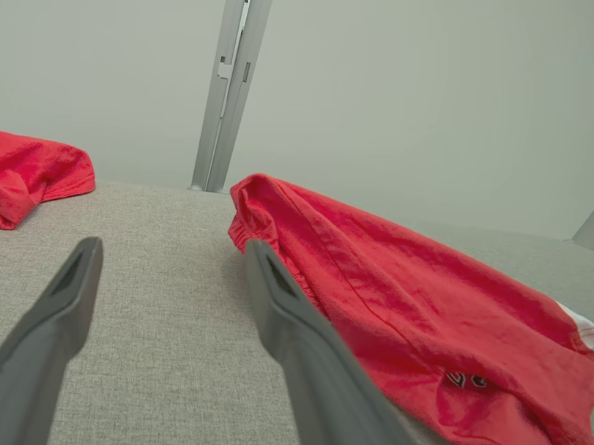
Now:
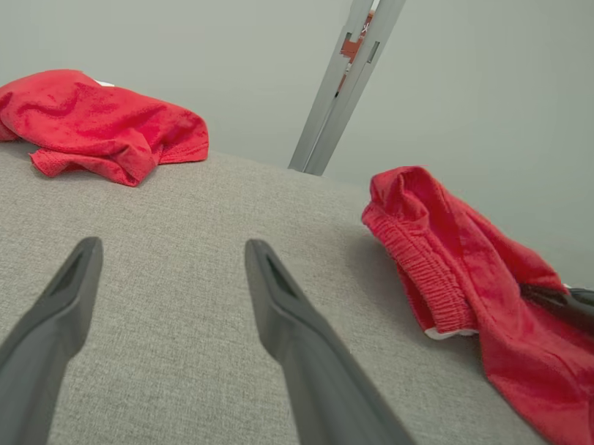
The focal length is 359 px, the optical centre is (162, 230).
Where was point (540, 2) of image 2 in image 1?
[374, 17]
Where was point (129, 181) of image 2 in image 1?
[5, 224]
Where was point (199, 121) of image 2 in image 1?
[81, 153]
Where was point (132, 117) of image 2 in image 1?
[6, 159]
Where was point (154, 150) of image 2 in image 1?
[32, 189]
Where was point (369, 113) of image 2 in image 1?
[251, 127]
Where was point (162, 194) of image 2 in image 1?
[42, 233]
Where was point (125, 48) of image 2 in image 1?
[12, 87]
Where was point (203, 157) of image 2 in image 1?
[90, 189]
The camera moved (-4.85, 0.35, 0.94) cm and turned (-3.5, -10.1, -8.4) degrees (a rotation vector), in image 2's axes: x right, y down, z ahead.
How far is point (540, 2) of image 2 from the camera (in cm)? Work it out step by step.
Match in image 1: (374, 17)
Lens distortion: too large to triangulate
Estimated depth ≈ 51.8 cm
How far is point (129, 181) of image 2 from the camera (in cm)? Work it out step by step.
Match in image 1: (5, 224)
Lens distortion: small
With the camera's turn undone = (5, 224) rotated by (3.5, 10.1, 8.4) degrees = (79, 186)
Shift in x = 79 − 129 = -50 px
Pixels from centre = 79 − 162 = -83 px
Depth = (focal length × move right − pixels from centre × move ahead) / shift = (359 × (-4.85) − (-83) × 0.94) / (-50) = (-1741.15 − (-78.02)) / (-50) = -1663.13 / (-50) = 33.3 cm
